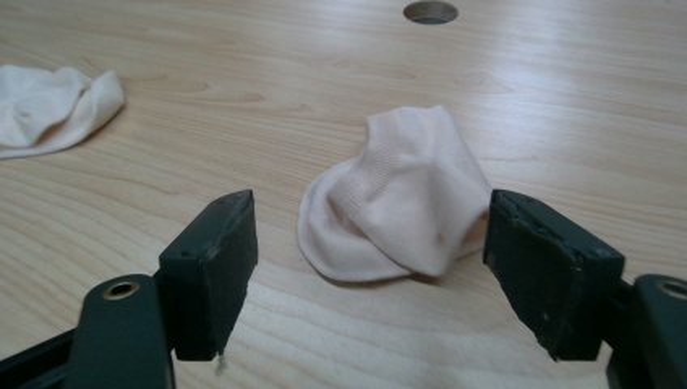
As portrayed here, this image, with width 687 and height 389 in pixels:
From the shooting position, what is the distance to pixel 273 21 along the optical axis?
33.1 cm

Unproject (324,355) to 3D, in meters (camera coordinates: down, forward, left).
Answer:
(0.066, 0.144, 0.007)

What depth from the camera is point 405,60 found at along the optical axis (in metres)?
0.275

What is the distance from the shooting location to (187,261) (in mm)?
65

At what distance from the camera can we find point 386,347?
144 mm

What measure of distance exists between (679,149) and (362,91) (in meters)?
0.193

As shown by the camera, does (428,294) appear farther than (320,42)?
No

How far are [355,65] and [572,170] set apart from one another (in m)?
0.167

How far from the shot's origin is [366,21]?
320 mm

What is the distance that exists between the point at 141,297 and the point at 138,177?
179 millimetres

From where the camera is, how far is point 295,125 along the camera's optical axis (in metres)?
0.235

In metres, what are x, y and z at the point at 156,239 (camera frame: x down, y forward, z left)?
(0.024, 0.185, 0.098)

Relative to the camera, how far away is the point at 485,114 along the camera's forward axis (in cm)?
22.9

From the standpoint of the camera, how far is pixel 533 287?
0.258 feet

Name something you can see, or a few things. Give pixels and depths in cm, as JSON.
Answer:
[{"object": "sock", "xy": [401, 198], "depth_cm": 16.5}]

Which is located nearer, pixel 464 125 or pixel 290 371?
pixel 290 371

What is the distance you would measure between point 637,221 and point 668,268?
2.5 cm
